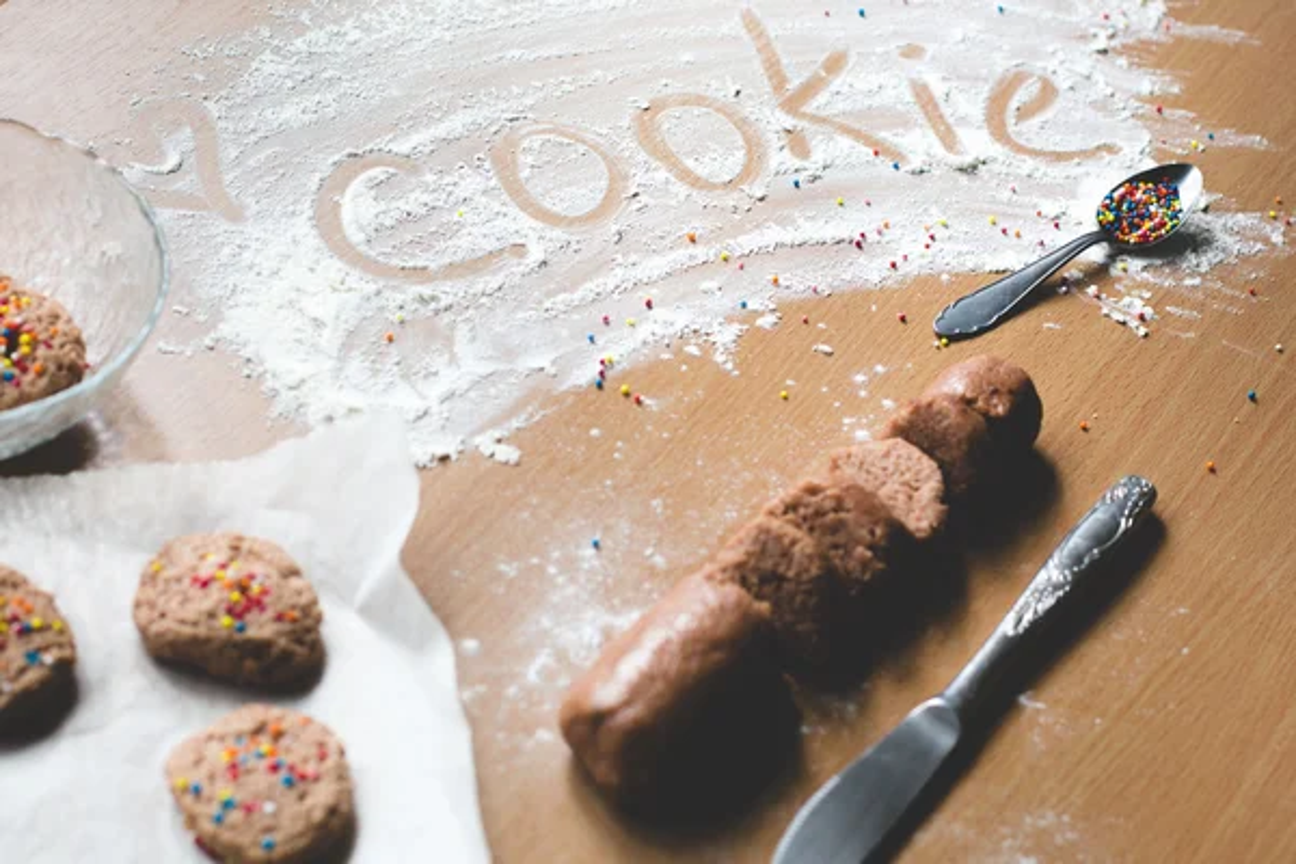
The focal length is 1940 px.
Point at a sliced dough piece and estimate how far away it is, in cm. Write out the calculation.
Location: (893, 480)
Edges: (834, 450), (947, 513)
Apparent span = √((947 - 834)² + (513 - 450)²) = 129 px
True span ≈ 4.4 cm
Depth = focal length × true span / apparent span = 1940 × 4.4 / 129 = 66.2 cm
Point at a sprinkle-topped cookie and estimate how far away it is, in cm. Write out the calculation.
Location: (232, 610)
Edges: (141, 577), (322, 644)
Apparent span = √((322 - 141)² + (644 - 577)²) = 193 px
True span ≈ 6.1 cm
Depth = focal length × true span / apparent span = 1940 × 6.1 / 193 = 61.3 cm
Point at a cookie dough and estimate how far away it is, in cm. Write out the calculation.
Location: (681, 698)
Edges: (597, 785), (767, 608)
Apparent span = √((767 - 597)² + (785 - 608)²) = 245 px
True span ≈ 7.6 cm
Depth = focal length × true span / apparent span = 1940 × 7.6 / 245 = 60.2 cm
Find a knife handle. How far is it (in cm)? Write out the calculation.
Location: (1055, 588)
Edges: (953, 707), (1145, 480)
Apparent span = √((1145 - 953)² + (707 - 480)²) = 297 px
True span ≈ 10.1 cm
Depth = focal length × true span / apparent span = 1940 × 10.1 / 297 = 66.0 cm
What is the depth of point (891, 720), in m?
0.632
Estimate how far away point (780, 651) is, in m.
0.634
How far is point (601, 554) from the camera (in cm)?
65.9
